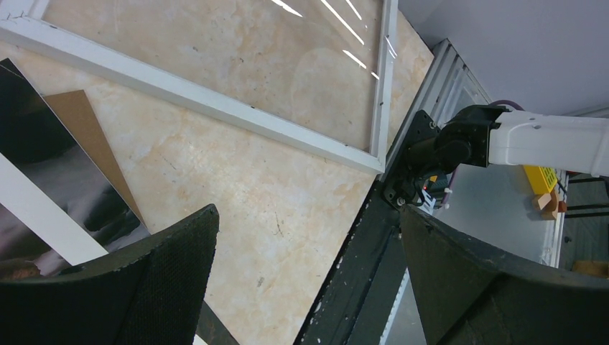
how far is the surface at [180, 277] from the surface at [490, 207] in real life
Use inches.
26.8 inches
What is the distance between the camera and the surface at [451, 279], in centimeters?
9.7 centimeters
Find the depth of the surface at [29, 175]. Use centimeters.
25.9 centimeters
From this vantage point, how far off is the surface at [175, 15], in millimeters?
353 millimeters
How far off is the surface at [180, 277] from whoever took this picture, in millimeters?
103 millimeters
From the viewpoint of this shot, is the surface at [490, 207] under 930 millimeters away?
yes
